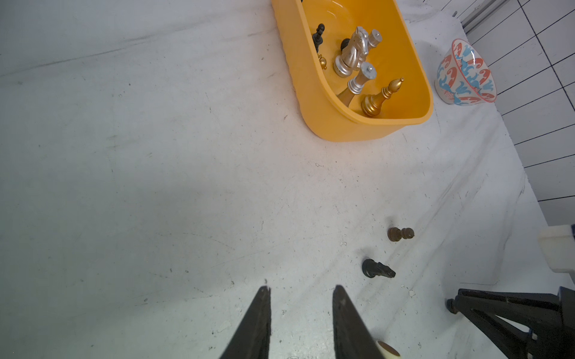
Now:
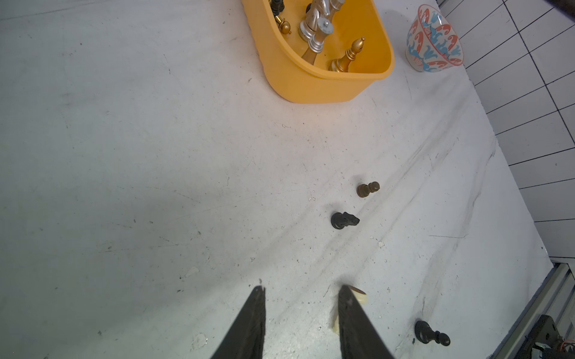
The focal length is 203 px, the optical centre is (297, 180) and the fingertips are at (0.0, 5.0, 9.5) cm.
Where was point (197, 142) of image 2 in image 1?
[233, 184]
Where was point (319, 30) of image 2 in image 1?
[361, 75]
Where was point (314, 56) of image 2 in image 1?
[351, 97]
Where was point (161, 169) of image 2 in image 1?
[198, 213]
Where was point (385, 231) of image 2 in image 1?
[416, 278]
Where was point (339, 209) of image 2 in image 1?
[371, 254]
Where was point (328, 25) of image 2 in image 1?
[371, 71]
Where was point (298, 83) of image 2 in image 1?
[334, 124]
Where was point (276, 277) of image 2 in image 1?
[307, 332]
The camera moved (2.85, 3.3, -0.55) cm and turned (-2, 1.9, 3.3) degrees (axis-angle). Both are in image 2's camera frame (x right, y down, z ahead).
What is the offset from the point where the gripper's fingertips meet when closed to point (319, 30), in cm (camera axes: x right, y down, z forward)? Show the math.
In image 1: (361, 75)
Lens distortion: small, but non-square pixels can throw off triangulation
Depth ≈ 20.1 cm
Right of the camera ≈ 2.1 cm
Down from the camera ≈ -13.9 cm
From the fingertips = (right, down, depth) - fingertips = (2.1, -13.9, 20.1) - (0.0, 5.0, 9.5) = (2.1, -18.9, 10.6) cm
Would the fingertips close on that exact spot? no
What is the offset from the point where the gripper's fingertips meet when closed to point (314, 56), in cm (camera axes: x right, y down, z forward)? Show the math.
In image 1: (351, 97)
Lens distortion: small, but non-square pixels can throw off triangulation
Depth ≈ 22.7 cm
Right of the camera ≈ 1.9 cm
Down from the camera ≈ -13.0 cm
From the fingertips = (right, down, depth) - fingertips = (1.9, -13.0, 22.7) - (0.0, 5.0, 9.5) = (1.9, -18.0, 13.2) cm
Would the fingertips close on that exact spot? no
